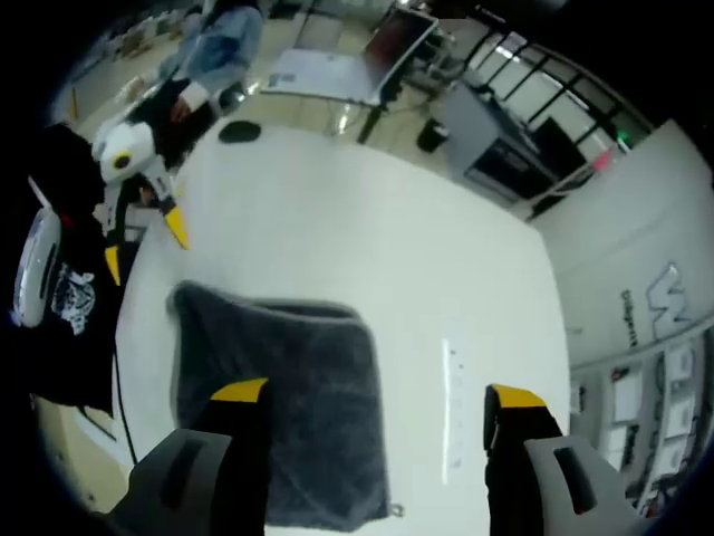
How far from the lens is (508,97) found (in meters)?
3.026

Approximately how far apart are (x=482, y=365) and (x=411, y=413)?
192mm

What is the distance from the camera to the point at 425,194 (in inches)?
21.51

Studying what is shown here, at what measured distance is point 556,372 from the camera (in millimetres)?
545

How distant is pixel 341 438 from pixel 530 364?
0.513 meters

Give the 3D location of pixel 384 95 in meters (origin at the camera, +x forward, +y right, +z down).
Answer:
(0.451, 0.030, -0.446)

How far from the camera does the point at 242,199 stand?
1.154ft

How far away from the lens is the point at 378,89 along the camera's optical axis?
384 millimetres

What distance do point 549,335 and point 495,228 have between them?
0.386m

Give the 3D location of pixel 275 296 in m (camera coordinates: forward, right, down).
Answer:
(0.322, -0.140, 0.026)

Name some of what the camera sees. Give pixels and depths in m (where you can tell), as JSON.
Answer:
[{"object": "pale strip", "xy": [447, 413], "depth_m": 0.358}, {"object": "towel", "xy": [279, 381], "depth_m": 0.269}, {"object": "table", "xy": [367, 246], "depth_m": 0.419}, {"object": "person", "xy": [218, 50]}]

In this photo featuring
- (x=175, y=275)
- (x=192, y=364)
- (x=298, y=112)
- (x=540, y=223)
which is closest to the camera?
(x=192, y=364)

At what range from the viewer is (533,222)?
2.177 m

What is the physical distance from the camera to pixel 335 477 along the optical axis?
0.238m

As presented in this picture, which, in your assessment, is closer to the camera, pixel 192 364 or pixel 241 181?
pixel 192 364

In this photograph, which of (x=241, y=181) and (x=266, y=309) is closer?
(x=266, y=309)

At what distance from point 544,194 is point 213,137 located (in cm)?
275.6

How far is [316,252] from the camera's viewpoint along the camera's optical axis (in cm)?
37.4
